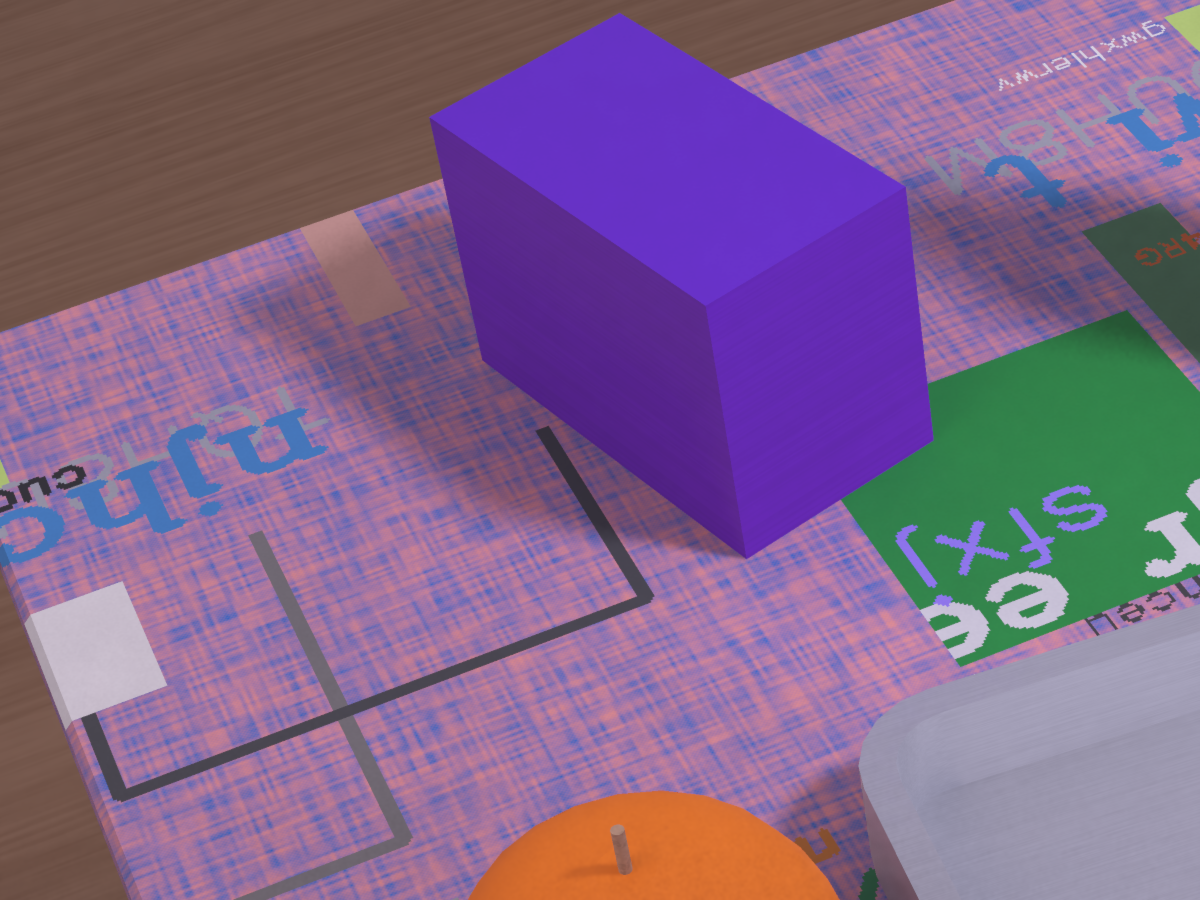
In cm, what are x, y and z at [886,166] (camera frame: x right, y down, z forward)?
(7.2, -7.2, 86.7)

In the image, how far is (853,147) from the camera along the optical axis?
34.47 inches

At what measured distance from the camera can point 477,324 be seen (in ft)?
2.699

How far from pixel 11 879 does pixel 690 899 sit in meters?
1.288

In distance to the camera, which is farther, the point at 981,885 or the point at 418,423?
the point at 418,423

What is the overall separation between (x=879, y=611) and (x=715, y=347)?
0.070 m

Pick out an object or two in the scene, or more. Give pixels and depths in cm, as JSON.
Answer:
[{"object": "block", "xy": [689, 279], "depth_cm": 72.5}]

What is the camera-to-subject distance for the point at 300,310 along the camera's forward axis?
858 mm

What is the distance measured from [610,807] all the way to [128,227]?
1.700m

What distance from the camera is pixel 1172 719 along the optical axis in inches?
27.67

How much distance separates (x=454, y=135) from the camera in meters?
0.779

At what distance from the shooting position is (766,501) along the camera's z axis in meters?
0.758

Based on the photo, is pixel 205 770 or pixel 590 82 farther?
pixel 590 82

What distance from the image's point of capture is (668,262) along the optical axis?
28.75 inches

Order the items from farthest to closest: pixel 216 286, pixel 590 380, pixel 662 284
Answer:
pixel 216 286, pixel 590 380, pixel 662 284

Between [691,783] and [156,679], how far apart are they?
0.422 feet

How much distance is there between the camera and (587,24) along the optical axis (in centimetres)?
237.9

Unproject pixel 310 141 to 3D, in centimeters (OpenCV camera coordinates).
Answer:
(-19.6, -20.9, 232.0)
